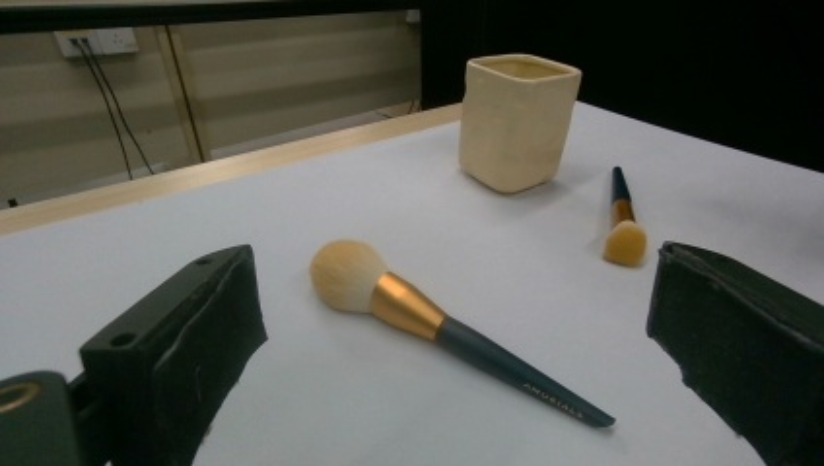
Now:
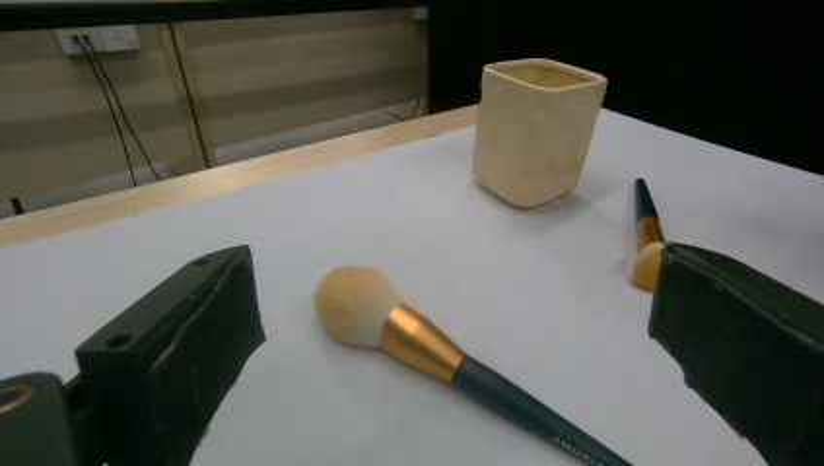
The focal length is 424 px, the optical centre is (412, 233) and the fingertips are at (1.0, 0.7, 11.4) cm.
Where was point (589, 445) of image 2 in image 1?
[555, 389]
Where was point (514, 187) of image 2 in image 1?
[497, 173]
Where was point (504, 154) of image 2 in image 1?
[487, 143]
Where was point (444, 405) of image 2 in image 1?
[429, 363]
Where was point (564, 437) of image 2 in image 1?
[534, 384]
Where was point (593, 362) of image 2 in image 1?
[566, 325]
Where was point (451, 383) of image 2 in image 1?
[434, 341]
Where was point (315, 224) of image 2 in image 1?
[311, 208]
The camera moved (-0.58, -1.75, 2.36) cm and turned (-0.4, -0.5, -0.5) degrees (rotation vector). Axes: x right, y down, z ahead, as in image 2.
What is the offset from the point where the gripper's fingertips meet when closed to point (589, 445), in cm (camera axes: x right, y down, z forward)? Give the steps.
In image 1: (555, 389)
Lens distortion: small
Without the rotation = (555, 389) rotated by (0.4, 0.5, 0.5) degrees = (557, 387)
Disparity in y = 387 - 445 = -58 px
Pixels from centre = 387 - 233 = 154 px
Depth = (focal length · move down - pixels from centre · move ahead) / disparity = (424 · (-1.75) - 154 · 2.36) / (-58) = (-742 - 363.44) / (-58) = -1105.44 / (-58) = 19.1 cm
Right of the camera = (x - centre x) · depth / focal length = (589 - 412) · 19.1 / 424 = 8.0 cm
Down from the camera = (y - centre y) · depth / focal length = (445 - 233) · 19.1 / 424 = 9.6 cm
Offset = (right, down, depth) - fingertips = (8.0, 9.6, 19.1) - (1.0, 0.7, 11.4) = (7.0, 8.9, 7.7) cm
Between the fingers? no
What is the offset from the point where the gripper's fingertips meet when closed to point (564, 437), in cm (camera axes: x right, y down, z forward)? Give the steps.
In image 1: (534, 384)
Lens distortion: small
Without the rotation = (534, 384) rotated by (0.4, 0.5, 0.5) degrees = (536, 382)
Disparity in y = 382 - 437 = -55 px
Pixels from centre = 382 - 233 = 149 px
Depth = (focal length · move down - pixels from centre · move ahead) / disparity = (424 · (-1.75) - 149 · 2.36) / (-55) = (-742 - 351.64) / (-55) = -1093.64 / (-55) = 19.9 cm
Right of the camera = (x - centre x) · depth / focal length = (564 - 412) · 19.9 / 424 = 7.1 cm
Down from the camera = (y - centre y) · depth / focal length = (437 - 233) · 19.9 / 424 = 9.6 cm
Offset = (right, down, depth) - fingertips = (7.1, 9.6, 19.9) - (1.0, 0.7, 11.4) = (6.1, 8.9, 8.5) cm
Between the fingers? no
